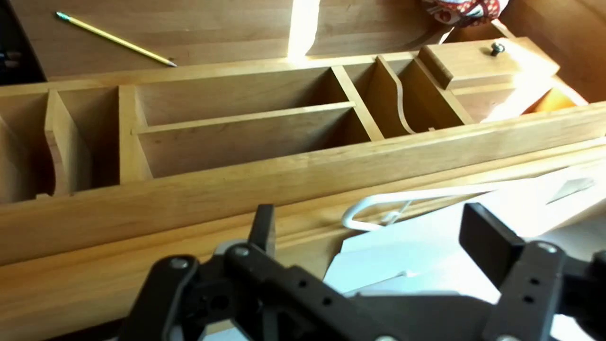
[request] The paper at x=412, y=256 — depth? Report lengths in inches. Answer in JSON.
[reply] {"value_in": 16.3}
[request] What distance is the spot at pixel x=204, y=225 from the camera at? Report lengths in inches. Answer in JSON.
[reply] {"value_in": 11.3}
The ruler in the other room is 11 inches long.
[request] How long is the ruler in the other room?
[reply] 11 inches
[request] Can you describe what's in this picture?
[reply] A wooden desk organiser with several mostly empty compartments sits in patchy sunlight, with a pencil on the wood behind it, white papers and a white wire-like loop in front, and black gripper fingers at the bottom.
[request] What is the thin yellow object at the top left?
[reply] A pencil
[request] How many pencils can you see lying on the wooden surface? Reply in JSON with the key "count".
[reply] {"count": 1}
